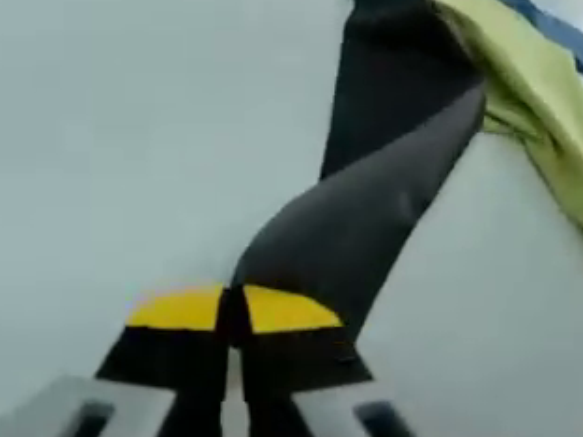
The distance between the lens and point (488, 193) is 252 mm.
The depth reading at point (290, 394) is 77 mm.
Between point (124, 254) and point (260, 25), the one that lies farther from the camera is point (260, 25).
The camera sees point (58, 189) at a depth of 175 mm.
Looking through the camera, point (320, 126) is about 235 mm away.
